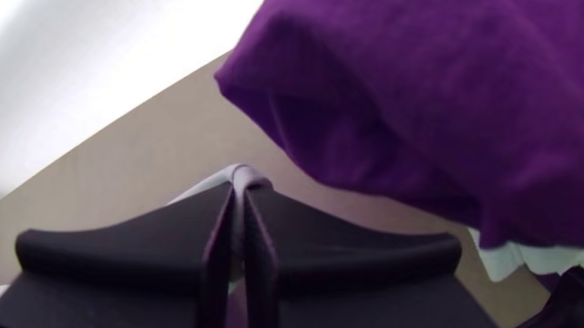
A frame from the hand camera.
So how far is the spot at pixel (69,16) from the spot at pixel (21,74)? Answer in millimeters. Straight line: 117 mm.
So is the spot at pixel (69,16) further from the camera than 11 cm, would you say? yes
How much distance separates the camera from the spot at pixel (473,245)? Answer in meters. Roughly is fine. Around 0.17 m.
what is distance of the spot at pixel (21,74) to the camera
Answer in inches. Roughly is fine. About 11 in.
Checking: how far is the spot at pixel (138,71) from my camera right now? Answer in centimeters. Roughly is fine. Estimated at 34 cm.
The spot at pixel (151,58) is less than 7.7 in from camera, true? no
